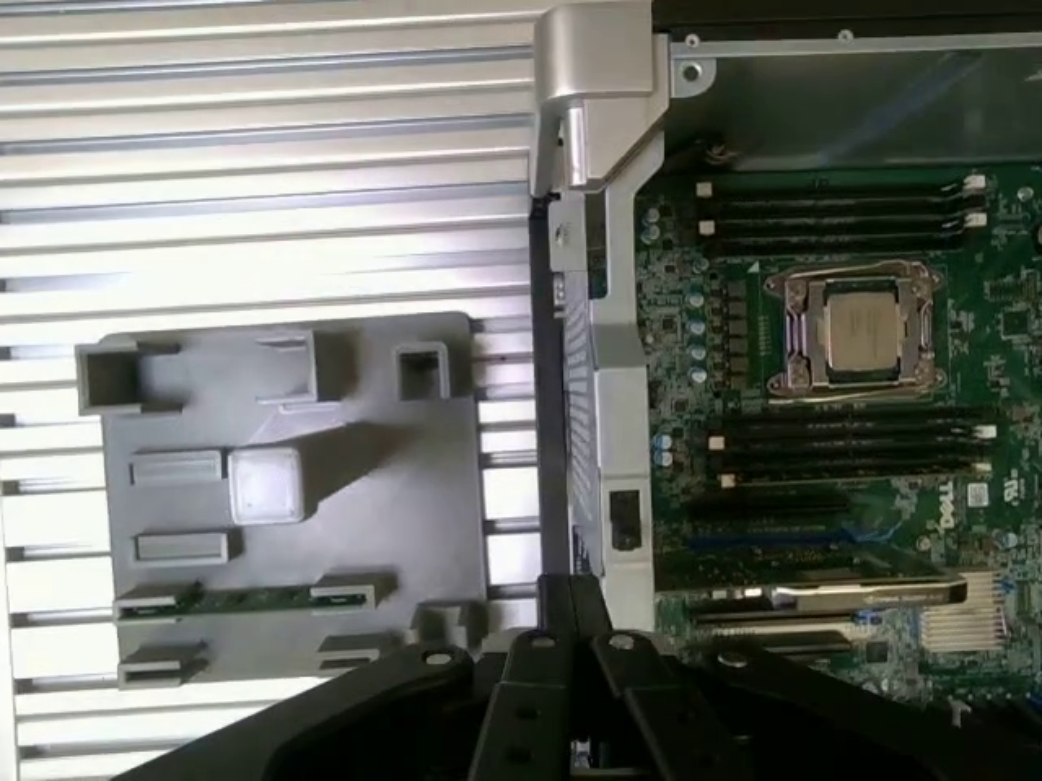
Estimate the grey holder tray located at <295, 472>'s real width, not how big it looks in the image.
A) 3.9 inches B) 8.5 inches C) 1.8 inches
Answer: B
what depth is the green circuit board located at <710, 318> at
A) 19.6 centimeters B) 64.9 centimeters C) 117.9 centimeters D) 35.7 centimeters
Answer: D
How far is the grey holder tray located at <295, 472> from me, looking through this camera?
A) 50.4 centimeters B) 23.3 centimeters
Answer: B
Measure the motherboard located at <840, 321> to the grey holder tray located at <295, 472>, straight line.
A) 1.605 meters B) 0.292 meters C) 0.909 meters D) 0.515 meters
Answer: B
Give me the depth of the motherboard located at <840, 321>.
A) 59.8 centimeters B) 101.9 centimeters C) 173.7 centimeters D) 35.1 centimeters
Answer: D
